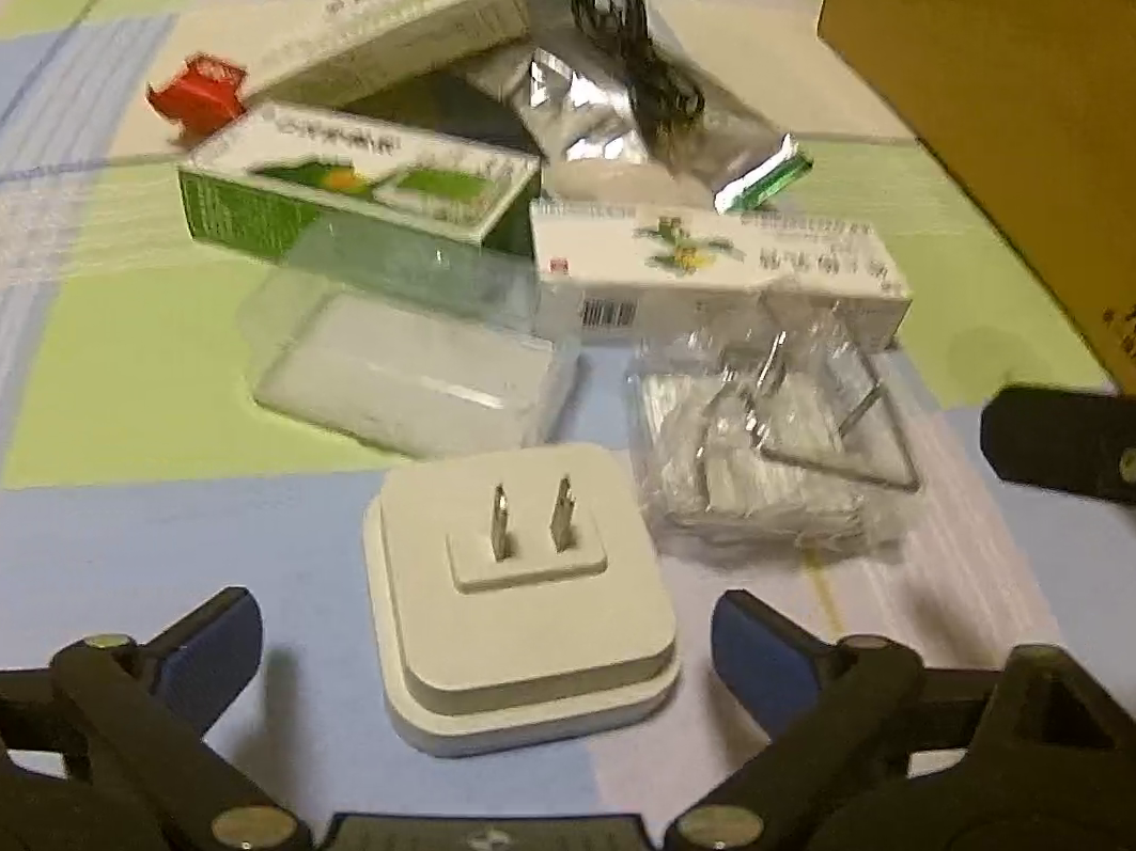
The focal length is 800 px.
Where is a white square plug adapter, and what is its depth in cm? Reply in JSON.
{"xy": [524, 620], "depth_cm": 15.3}
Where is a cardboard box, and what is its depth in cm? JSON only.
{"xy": [986, 71], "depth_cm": 30.0}
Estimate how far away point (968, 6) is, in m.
0.30
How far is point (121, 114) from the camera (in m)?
0.33
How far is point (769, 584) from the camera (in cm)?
19.2
